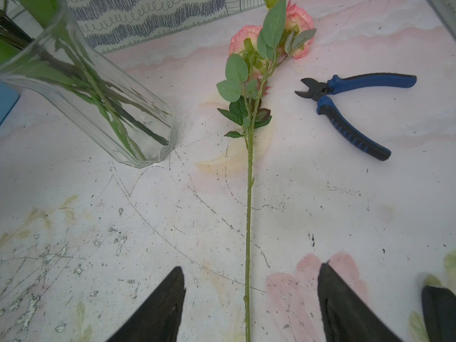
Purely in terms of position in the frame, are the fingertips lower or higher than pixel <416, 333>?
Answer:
Higher.
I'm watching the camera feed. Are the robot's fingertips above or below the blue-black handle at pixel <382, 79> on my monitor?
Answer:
Below.
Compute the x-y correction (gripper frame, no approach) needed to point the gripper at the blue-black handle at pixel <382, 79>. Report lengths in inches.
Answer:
7.2 inches to the right, 2.8 inches up.
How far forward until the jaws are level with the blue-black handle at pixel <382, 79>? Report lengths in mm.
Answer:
225 millimeters.
